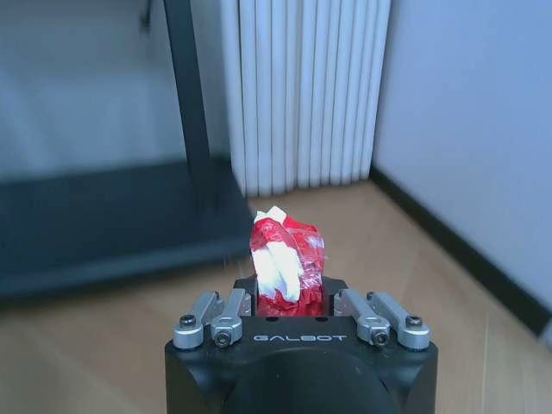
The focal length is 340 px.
the white pleated curtain @ (x=302, y=86) distance to camera	30.6 in
the surface at (x=370, y=236) compared to the surface at (x=458, y=27), nearer	the surface at (x=458, y=27)
the white pleated curtain @ (x=302, y=86) to the surface at (x=521, y=24) straight line	16.1 in
range to the surface at (x=475, y=300)	23.7 in
farther from camera (the surface at (x=497, y=291) vs the surface at (x=521, y=24))	the surface at (x=497, y=291)
est. distance the surface at (x=370, y=236) to the surface at (x=51, y=357)	24.9 in
the surface at (x=475, y=300) / the surface at (x=458, y=27) distance	19.4 in
depth reading for the surface at (x=481, y=296)	24.1 in
